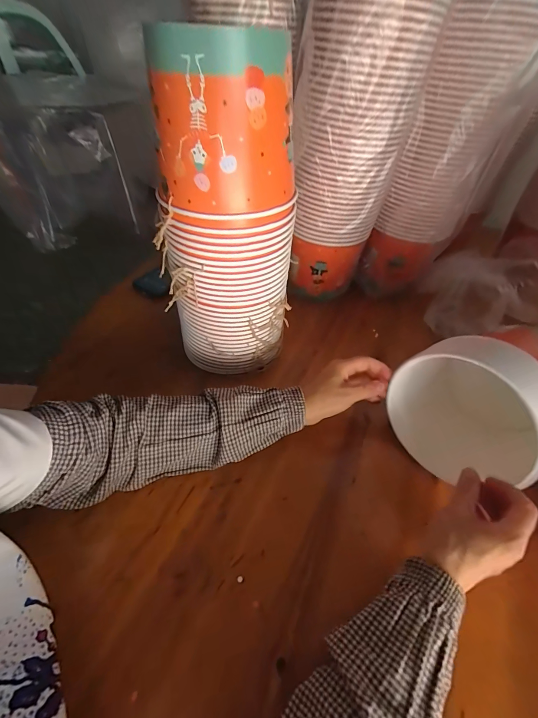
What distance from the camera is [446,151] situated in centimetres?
44.9

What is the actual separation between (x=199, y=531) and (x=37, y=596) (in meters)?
0.142

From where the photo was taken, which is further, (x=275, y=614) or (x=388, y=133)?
(x=388, y=133)

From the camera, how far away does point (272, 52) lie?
0.308m

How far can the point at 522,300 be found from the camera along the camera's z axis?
576mm

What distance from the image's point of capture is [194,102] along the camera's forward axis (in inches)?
9.88

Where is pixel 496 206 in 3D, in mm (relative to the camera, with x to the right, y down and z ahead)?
(518, -347, 706)

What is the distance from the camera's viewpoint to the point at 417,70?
0.384 metres

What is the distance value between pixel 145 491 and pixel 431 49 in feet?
2.092

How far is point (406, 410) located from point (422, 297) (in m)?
0.315

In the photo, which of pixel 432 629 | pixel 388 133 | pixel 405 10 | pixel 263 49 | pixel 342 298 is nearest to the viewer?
pixel 432 629

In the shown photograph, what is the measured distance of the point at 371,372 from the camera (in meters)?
0.406

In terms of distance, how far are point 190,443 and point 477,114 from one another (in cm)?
57.0

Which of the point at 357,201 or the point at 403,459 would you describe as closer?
the point at 403,459

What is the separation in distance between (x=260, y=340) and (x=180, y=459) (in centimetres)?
19.5

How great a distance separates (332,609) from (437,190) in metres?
0.580

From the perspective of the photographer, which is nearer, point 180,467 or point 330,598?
point 330,598

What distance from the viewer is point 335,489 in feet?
1.253

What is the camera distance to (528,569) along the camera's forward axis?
13.27 inches

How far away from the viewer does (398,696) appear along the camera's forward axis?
0.710ft

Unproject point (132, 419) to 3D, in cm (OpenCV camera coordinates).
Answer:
(-14.7, 6.5, 33.4)

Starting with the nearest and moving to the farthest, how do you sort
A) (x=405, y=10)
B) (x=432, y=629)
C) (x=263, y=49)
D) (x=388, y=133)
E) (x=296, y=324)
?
(x=432, y=629) < (x=263, y=49) < (x=405, y=10) < (x=388, y=133) < (x=296, y=324)

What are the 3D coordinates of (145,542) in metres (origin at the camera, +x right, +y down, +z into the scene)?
(-0.130, 0.192, 0.324)
